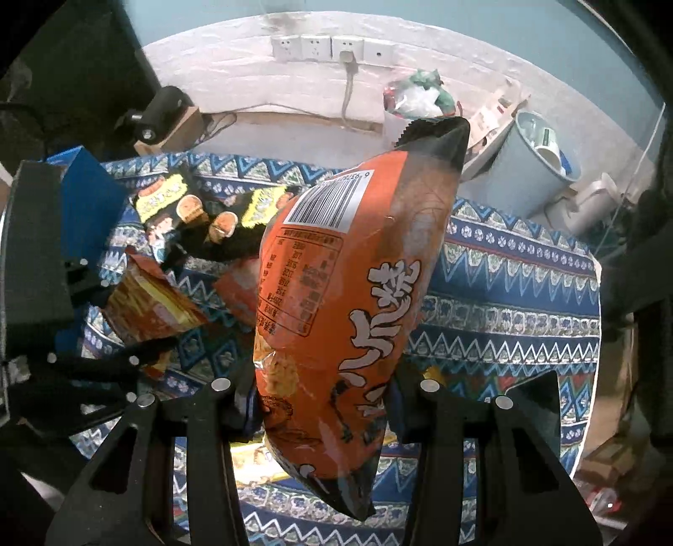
Compute the depth of pixel (343, 435) in camera coordinates. (in cm)
~7.7cm
Compute the depth of the grey bin @ (530, 168) in camera coordinates. (in cm)
~45.0cm
Compute the depth of the large orange snack bag @ (349, 303) in camera coordinates. (in cm)
~7.5cm
Compute the depth of pixel (142, 195) in camera coordinates. (in cm)
~20.0cm
Compute the depth of pixel (542, 299) in camera coordinates. (in cm)
~20.9cm
Compute the depth of pixel (274, 429) in camera coordinates. (in cm)
~7.8cm
Find the distance between the grey bin @ (530, 168) and pixel (343, 435). (in cm)
~69.1cm
